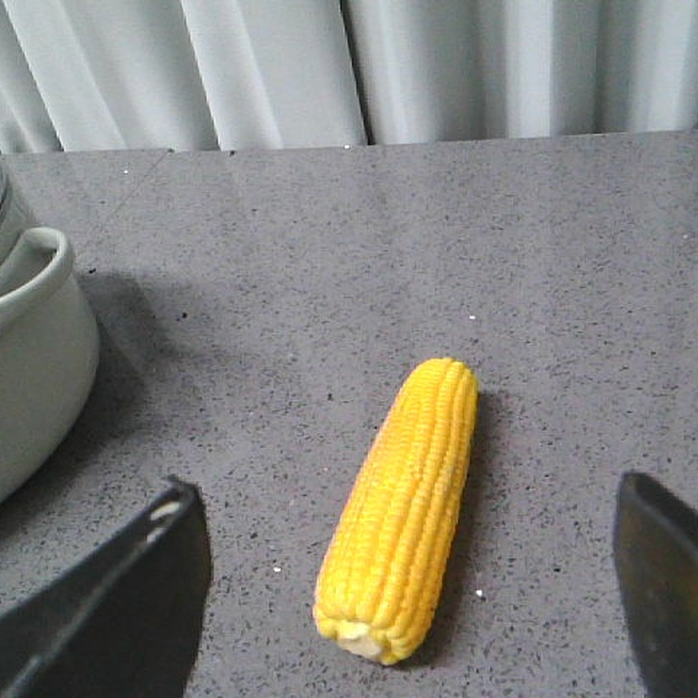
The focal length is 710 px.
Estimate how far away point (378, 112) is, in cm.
66.9
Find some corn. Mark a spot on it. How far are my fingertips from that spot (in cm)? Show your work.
Where the fingertips would meet: pixel (409, 527), depth: about 11.7 cm
Corn: pixel (378, 585), depth: about 28.0 cm
Ahead = object depth - fingertip depth = 28.0 - 11.7 = 16.3 cm
Right of the fingertips: about -1.1 cm
Down from the fingertips: about 6.7 cm
Distance = sqrt(ahead^2 + right^2 + down^2) = sqrt(16.3^2 + (-1.1)^2 + 6.7^2) = 17.7 cm
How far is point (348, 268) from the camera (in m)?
0.527
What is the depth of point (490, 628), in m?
0.308
